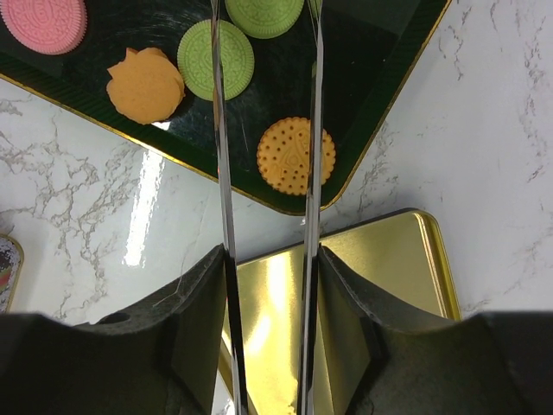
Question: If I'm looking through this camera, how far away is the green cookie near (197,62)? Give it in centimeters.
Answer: 19.3

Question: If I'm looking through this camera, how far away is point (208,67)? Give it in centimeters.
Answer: 19.4

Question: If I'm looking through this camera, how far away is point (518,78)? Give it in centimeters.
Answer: 20.9

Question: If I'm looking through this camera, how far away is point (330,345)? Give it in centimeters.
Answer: 10.8

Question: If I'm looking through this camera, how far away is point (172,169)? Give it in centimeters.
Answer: 22.2

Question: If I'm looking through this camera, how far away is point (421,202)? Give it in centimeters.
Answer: 22.9

